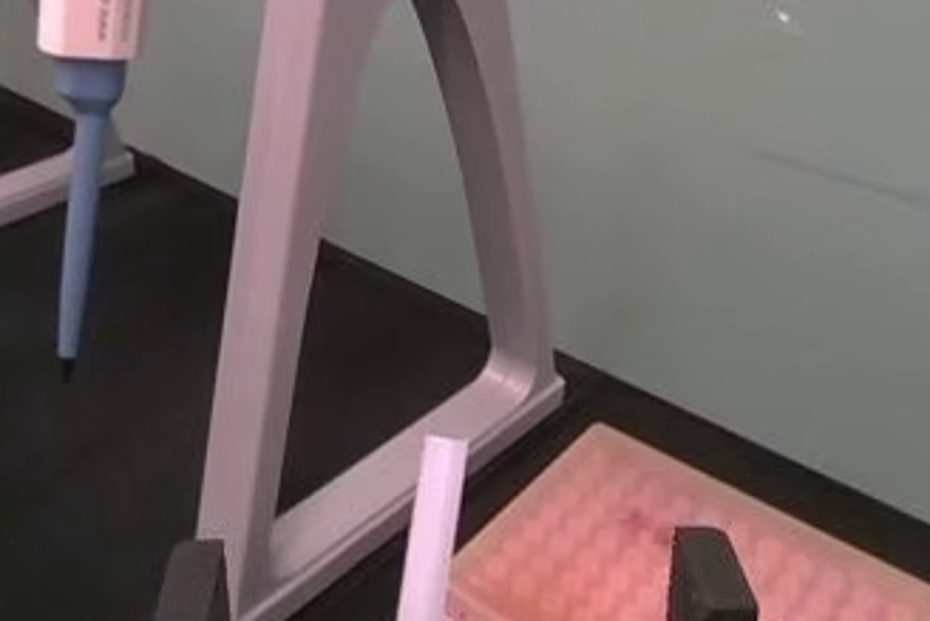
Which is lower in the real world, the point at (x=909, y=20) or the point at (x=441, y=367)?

It's the point at (x=441, y=367).

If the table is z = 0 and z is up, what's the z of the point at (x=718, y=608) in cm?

Its height is 16.5 cm.

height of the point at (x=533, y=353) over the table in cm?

It's 2.9 cm up.

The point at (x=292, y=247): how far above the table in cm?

It's 12.8 cm up.

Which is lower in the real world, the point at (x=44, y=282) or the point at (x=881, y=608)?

The point at (x=44, y=282) is lower.

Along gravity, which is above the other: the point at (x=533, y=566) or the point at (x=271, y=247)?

The point at (x=271, y=247) is higher.

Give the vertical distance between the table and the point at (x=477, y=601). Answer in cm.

It's 5.5 cm up.

